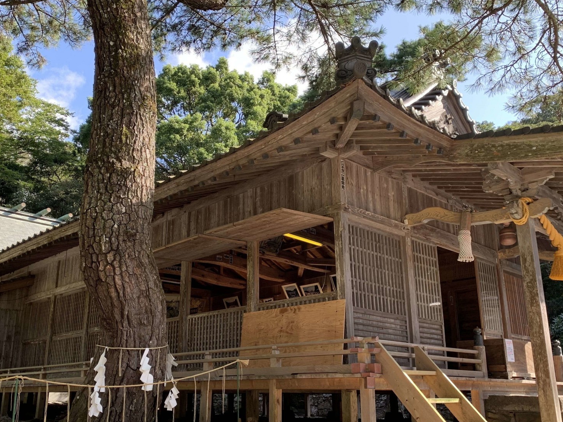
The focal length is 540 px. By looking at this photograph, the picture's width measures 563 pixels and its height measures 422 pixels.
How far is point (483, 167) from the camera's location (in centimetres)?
815

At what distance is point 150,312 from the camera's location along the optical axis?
6451 millimetres

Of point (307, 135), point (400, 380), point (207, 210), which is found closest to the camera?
point (400, 380)

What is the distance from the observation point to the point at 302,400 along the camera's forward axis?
17223 millimetres

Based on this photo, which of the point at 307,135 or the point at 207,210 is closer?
the point at 307,135

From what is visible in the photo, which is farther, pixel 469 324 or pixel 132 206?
pixel 469 324

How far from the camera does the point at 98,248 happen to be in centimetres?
627

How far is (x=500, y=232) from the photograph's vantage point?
1089 cm

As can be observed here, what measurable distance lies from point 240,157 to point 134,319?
9.72 feet

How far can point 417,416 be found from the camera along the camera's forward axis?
5.56 m

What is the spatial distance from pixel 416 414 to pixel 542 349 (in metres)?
2.49

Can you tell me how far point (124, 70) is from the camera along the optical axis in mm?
7027

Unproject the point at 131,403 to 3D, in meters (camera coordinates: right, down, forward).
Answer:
(-1.72, 2.22, 6.08)

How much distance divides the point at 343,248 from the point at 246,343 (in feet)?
7.14

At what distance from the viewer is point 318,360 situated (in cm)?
753

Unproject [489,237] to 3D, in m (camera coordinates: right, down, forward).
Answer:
(4.02, 0.52, 10.74)

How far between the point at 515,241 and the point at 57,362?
33.6 feet

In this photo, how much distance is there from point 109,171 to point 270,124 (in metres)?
2.93

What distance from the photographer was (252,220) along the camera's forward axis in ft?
25.1

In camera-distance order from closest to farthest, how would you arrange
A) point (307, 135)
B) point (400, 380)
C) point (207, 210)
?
point (400, 380), point (307, 135), point (207, 210)

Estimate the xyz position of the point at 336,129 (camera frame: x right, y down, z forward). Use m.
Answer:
(0.75, -1.10, 7.48)

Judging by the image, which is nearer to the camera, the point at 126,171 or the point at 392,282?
the point at 126,171

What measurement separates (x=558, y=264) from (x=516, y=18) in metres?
4.00
